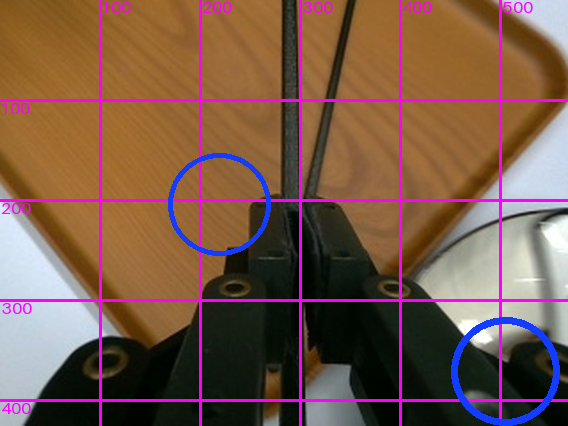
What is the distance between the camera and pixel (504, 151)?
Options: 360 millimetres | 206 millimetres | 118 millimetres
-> 206 millimetres
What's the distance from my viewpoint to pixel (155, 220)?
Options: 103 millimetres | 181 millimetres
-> 181 millimetres
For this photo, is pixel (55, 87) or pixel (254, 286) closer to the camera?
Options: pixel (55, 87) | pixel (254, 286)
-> pixel (254, 286)
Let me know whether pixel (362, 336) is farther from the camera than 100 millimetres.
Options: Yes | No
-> No
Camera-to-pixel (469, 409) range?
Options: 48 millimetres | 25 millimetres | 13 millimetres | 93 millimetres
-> 48 millimetres
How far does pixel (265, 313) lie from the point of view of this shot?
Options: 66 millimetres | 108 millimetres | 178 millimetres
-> 66 millimetres
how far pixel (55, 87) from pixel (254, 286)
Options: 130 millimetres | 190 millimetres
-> 190 millimetres
